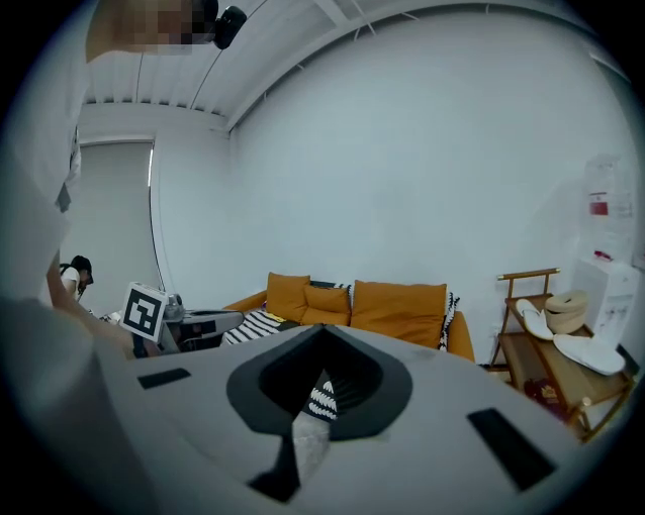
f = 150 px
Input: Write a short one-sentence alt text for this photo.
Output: A fisheye view of a white-walled room with furniture along the wall and a person in a dark cap in the background.
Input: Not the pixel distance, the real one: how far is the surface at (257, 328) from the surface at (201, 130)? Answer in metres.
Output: 2.64 metres
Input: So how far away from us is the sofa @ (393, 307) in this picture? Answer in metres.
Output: 0.77 metres
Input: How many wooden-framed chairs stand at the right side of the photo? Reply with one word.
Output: One
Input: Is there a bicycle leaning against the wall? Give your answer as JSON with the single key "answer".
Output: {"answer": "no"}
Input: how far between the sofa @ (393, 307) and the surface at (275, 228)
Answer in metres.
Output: 1.25 metres
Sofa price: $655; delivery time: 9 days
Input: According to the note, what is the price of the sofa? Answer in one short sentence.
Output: The sofa's price is $655.
